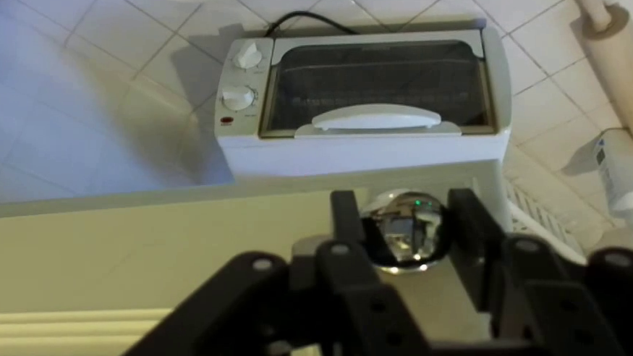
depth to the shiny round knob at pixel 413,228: 16.9 cm
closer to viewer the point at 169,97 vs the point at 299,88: The point at 299,88
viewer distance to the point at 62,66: 79.3 cm
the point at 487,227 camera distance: 14.2 cm
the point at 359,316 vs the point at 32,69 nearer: The point at 359,316
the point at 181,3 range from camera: 71.7 cm
